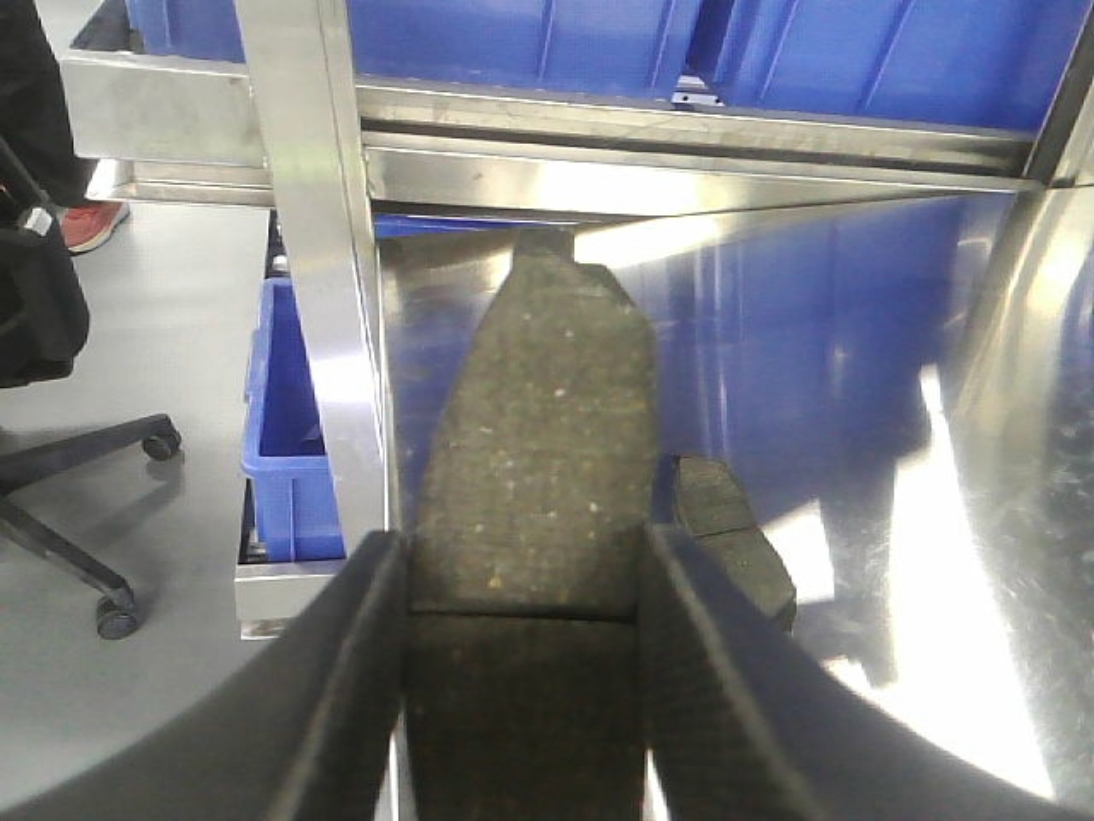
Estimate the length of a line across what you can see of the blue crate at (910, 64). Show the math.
Actual span: about 30.1 cm
Edges: (691, 64), (1065, 64)
Span in pixels = 1065 - 691 = 374 px
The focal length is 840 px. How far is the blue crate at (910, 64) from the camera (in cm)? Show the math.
Depth = focal length * actual span / span in pixels = 840 * 30.1 / 374 = 67.6 cm
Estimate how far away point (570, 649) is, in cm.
10.8
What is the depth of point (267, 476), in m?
0.816
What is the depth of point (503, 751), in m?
0.109
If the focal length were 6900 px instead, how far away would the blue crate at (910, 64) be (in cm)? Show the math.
Depth = focal length * actual span / span in pixels = 6900 * 30.1 / 374 = 555.3 cm
